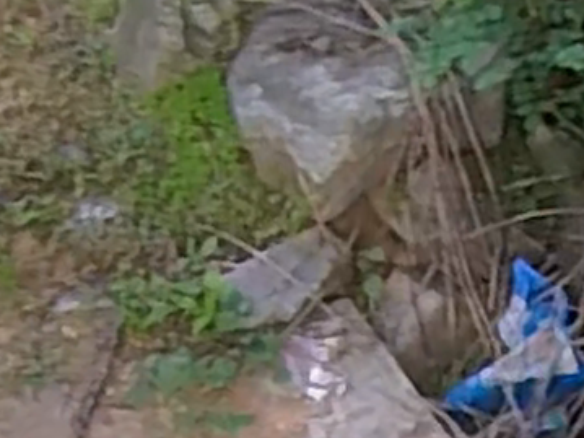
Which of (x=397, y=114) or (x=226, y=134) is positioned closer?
(x=397, y=114)

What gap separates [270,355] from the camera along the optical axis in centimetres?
176.7

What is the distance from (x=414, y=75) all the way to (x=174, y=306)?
19.90 inches

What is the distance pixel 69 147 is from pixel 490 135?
2.300 feet

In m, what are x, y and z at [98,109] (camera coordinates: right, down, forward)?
(-0.337, -0.190, 2.079)

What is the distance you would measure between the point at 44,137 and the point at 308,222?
503 millimetres

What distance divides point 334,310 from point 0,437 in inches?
20.85

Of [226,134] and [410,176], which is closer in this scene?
[410,176]

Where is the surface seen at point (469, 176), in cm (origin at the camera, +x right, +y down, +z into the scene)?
(27.1, -6.5, 187.6)

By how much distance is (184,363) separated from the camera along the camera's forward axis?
1.746m

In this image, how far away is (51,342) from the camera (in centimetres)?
180.6

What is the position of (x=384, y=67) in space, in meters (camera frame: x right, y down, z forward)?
(0.143, -0.234, 1.881)

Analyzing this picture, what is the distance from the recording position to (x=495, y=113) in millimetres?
1922

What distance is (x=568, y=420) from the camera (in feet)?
5.764

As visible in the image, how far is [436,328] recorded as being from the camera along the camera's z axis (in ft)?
6.189

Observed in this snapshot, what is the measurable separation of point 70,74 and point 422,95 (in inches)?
26.67

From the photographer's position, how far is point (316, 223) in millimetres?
1873

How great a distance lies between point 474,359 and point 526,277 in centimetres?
15.0

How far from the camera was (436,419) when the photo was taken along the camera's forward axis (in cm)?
168.5

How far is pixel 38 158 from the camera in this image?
2.024m
